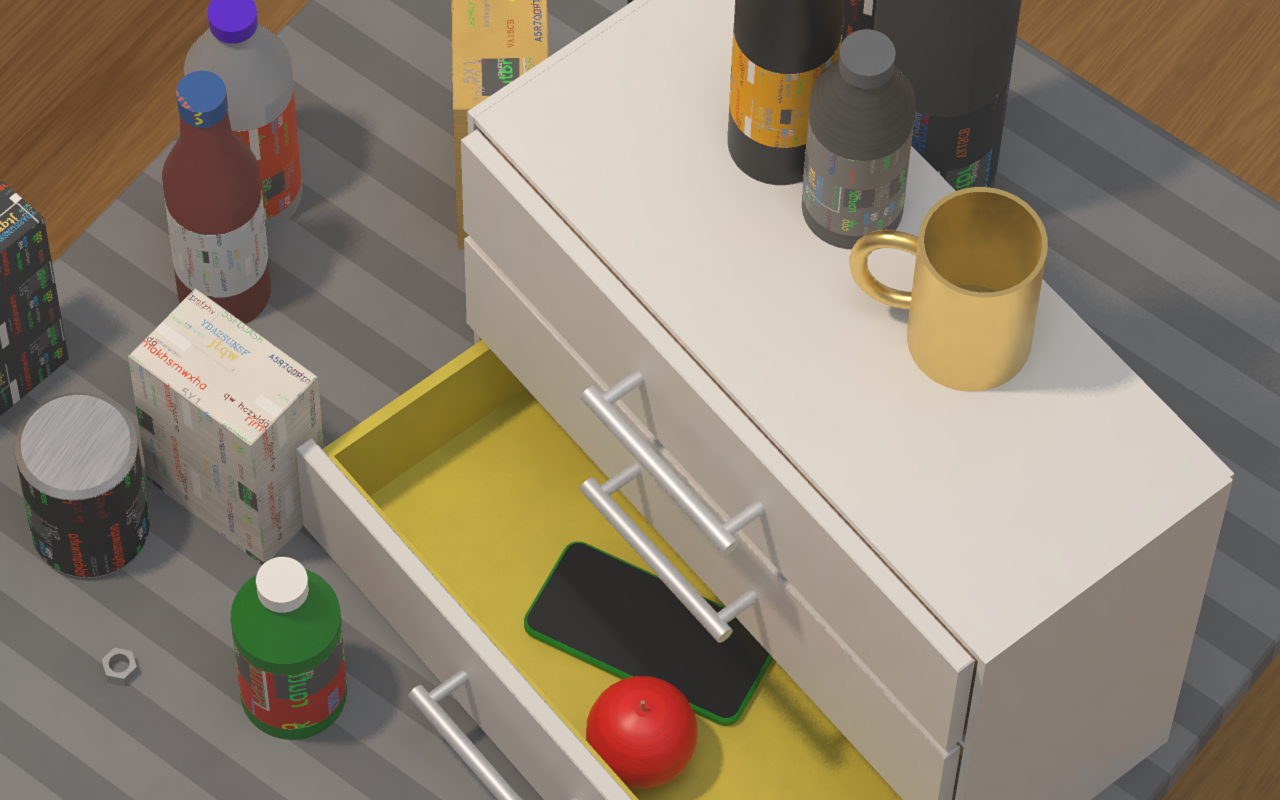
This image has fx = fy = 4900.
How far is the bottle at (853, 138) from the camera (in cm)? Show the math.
Physical span ≈ 5.7 cm
Opposite edges: (807, 134), (910, 144)
Span in pixels = √((910 − 807)² + (144 − 134)²) = 103 px
Distance = focal length × physical span / span in pixels = 4900 × 5.7 / 103 = 271.2 cm
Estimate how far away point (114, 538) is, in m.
3.00
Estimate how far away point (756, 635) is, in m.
2.89
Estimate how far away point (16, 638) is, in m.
3.01
